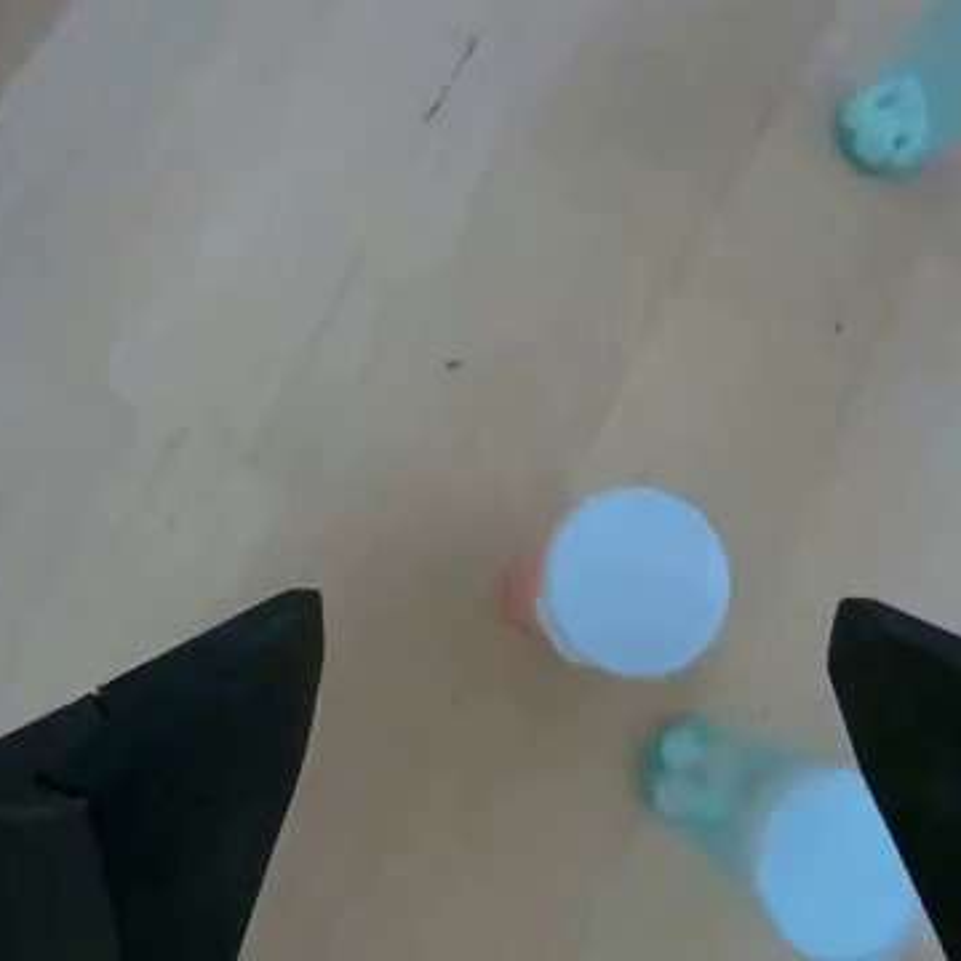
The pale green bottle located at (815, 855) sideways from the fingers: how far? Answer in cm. Right by 3.4 centimetres.
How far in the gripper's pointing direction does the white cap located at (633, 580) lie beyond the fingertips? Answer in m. Around 0.013 metres.
